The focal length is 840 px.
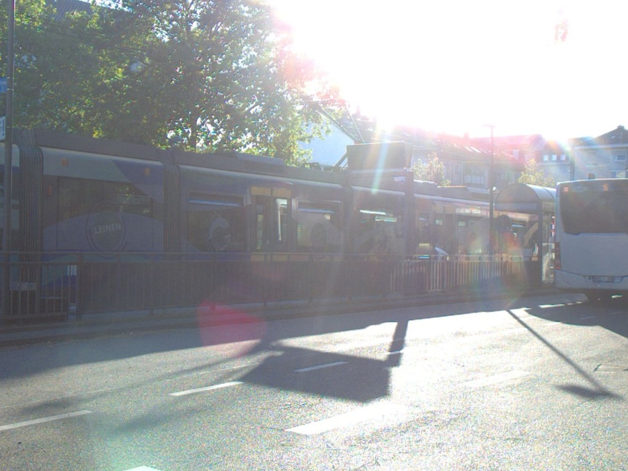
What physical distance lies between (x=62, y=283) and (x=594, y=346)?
29.7ft

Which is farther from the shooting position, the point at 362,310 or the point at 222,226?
the point at 222,226

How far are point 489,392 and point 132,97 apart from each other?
32.9m

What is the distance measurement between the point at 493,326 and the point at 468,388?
676cm

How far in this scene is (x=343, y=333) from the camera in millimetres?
13360

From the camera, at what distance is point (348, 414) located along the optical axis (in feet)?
23.9

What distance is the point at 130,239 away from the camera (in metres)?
16.3

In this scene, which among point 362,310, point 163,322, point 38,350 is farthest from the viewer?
point 362,310

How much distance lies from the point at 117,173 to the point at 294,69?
949 inches

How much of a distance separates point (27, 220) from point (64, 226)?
0.78 m

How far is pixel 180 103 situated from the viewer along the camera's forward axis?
36276 mm

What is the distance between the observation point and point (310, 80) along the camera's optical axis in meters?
38.8

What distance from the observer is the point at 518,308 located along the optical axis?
64.5 ft

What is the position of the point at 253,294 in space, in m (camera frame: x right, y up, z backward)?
(-1.11, -1.02, -15.23)

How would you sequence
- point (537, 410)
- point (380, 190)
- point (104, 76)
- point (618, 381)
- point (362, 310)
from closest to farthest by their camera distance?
point (537, 410) → point (618, 381) → point (362, 310) → point (380, 190) → point (104, 76)

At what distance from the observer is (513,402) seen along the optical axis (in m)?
8.06

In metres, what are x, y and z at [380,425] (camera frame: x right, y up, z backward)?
(0.53, -1.45, -6.74)

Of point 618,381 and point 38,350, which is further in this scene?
point 38,350

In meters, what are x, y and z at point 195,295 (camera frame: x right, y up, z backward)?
(-1.99, -0.96, -14.07)

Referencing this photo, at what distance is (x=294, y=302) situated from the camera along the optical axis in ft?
54.8

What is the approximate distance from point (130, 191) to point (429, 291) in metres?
8.07

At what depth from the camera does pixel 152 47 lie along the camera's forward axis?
4004cm
